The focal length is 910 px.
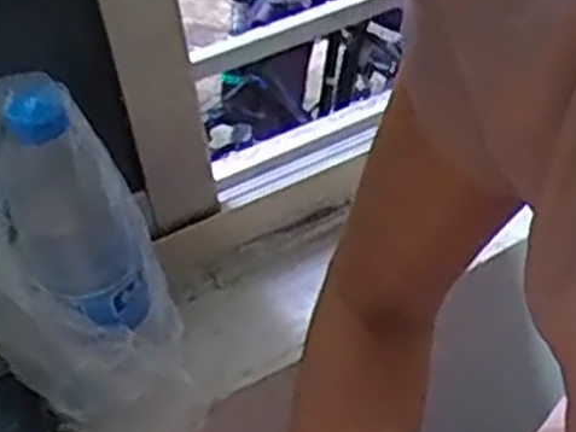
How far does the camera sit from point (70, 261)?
0.531 metres

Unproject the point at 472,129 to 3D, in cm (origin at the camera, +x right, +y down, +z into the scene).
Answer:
(7.2, -3.4, 35.0)

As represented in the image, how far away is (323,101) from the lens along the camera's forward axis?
2067mm

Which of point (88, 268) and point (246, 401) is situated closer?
point (88, 268)

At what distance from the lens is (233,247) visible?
0.677 m

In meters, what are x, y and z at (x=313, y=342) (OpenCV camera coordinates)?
(0.013, 0.063, 0.452)

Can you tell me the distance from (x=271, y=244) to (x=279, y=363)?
0.107m

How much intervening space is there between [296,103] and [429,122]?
1.637 meters

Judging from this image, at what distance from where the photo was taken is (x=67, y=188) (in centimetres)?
51.7

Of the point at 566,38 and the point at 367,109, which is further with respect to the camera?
the point at 367,109

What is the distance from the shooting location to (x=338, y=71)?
2075 mm

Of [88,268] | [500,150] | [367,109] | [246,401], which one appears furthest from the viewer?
[367,109]

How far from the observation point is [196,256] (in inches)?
26.04

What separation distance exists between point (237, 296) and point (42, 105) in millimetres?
242

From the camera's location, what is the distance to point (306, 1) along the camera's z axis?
1.391 m

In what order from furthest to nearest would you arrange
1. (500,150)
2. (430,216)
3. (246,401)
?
(246,401), (430,216), (500,150)

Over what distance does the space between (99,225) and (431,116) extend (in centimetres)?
24.3

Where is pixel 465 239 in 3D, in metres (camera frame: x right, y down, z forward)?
(0.078, 0.010, 0.396)

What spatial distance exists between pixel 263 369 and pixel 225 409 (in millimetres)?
39

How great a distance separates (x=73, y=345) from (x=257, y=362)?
133mm

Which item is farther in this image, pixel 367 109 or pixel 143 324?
pixel 367 109

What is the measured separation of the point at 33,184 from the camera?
514 millimetres

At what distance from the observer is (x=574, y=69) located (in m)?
0.248
